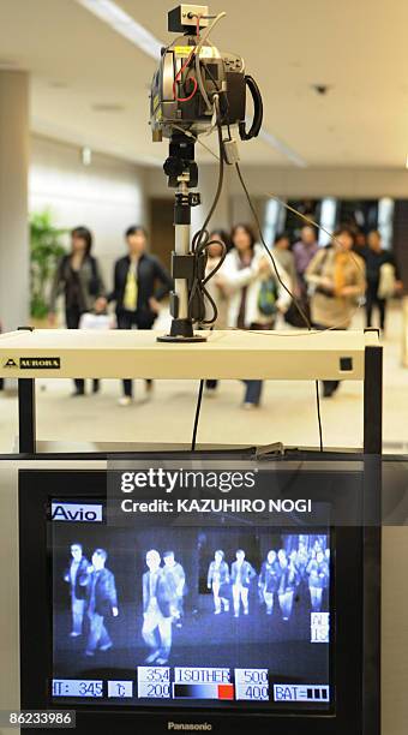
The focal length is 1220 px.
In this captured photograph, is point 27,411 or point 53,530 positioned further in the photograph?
point 27,411

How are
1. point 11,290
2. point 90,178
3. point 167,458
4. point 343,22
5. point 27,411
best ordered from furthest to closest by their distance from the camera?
point 90,178 > point 11,290 > point 343,22 > point 27,411 > point 167,458

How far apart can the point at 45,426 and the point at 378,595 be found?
797 cm

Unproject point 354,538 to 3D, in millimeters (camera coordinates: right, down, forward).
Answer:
(266, 303, 2150)

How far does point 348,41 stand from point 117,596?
32.8ft

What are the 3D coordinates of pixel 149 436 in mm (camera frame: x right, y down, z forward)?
(-417, 527, 9289)

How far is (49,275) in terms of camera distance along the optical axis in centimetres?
2233

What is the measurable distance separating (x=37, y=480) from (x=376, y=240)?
20.4 m

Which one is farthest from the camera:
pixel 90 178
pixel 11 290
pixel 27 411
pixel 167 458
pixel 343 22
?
pixel 90 178

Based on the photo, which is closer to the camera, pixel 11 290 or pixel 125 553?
pixel 125 553

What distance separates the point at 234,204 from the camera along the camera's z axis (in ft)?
113

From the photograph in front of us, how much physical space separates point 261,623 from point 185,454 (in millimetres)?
335

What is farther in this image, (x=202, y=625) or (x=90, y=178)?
(x=90, y=178)

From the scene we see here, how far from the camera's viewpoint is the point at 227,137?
2311 mm

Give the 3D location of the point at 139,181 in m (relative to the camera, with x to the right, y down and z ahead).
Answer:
(-1.76, -5.08, 33.31)

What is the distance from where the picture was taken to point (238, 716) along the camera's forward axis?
2.19 meters

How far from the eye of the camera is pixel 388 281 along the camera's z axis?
21.8m

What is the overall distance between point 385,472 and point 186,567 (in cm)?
39

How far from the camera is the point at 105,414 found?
430 inches

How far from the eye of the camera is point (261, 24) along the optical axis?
427 inches

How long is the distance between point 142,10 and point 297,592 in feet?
28.9

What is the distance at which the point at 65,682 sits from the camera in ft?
7.25

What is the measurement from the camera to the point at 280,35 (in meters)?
11.5
